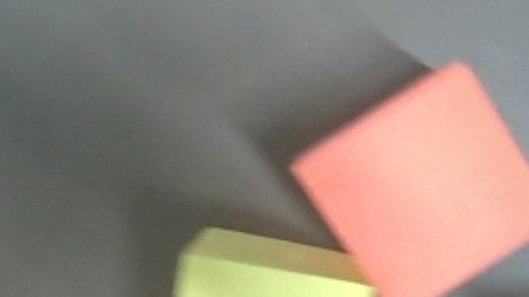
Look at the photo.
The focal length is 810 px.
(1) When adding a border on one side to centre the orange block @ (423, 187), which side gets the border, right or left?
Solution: right
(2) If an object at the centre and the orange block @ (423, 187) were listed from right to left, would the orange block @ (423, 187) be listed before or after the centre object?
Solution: before
